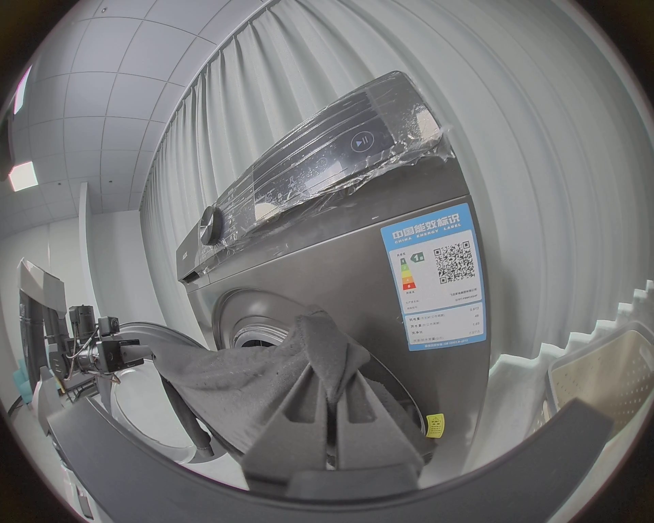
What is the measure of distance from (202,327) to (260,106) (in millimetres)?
1192

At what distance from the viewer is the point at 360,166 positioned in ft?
0.394

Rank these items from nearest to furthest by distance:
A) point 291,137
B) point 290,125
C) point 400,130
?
point 400,130 → point 291,137 → point 290,125

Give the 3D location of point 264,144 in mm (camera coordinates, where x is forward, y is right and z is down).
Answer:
(827, -344, -636)

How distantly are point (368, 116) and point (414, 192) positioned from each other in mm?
72

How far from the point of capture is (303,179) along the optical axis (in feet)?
0.489

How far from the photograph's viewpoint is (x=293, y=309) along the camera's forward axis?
20.6 centimetres

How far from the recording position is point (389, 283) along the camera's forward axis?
0.138 m

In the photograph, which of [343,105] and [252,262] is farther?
[252,262]

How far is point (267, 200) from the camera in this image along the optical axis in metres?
0.175

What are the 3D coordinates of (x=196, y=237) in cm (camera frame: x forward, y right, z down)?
(29.8, -25.9, -4.6)

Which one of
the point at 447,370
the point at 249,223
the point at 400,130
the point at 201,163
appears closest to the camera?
the point at 400,130

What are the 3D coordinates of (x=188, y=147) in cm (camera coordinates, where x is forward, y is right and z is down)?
(120.4, -130.2, -105.7)

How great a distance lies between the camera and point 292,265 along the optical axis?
0.183 meters

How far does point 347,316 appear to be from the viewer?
165mm

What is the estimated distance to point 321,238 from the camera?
15.9 cm

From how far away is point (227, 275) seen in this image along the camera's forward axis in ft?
0.829

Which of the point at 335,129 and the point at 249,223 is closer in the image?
the point at 335,129

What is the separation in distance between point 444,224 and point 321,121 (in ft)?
0.456

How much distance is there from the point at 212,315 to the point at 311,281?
29.5 cm

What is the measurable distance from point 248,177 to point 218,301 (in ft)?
0.766

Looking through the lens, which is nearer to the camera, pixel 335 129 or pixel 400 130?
pixel 400 130

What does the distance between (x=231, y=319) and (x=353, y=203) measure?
31.2 centimetres
